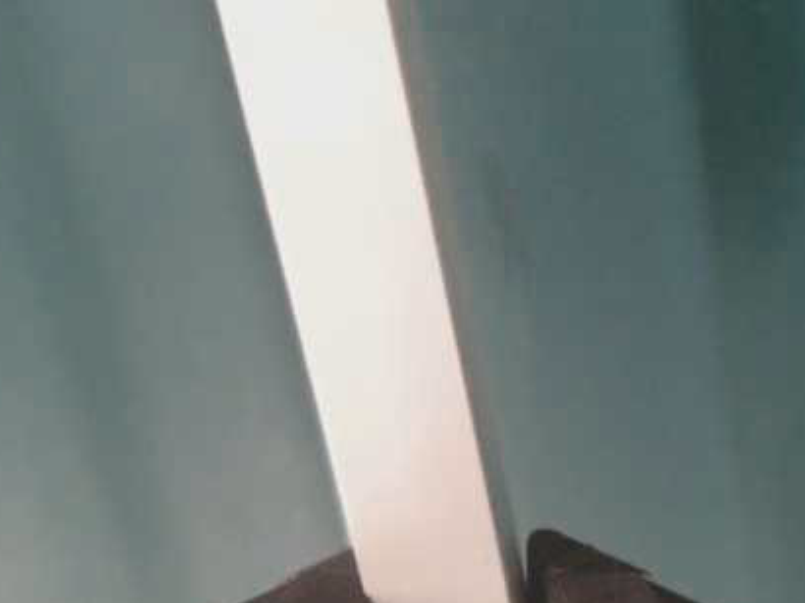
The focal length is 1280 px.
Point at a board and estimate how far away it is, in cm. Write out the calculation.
Position in the image: (358, 258)
Edge pixels: (333, 471), (477, 441)
Size in pixels = √((477 - 333)² + (471 - 441)²) = 147 px
Real size ≈ 1.5 cm
Distance from the camera = focal length × real size / size in pixels = 1280 × 1.5 / 147 = 13.1 cm
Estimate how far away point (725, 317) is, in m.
0.37
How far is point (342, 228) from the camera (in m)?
0.12
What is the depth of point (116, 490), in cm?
39.1
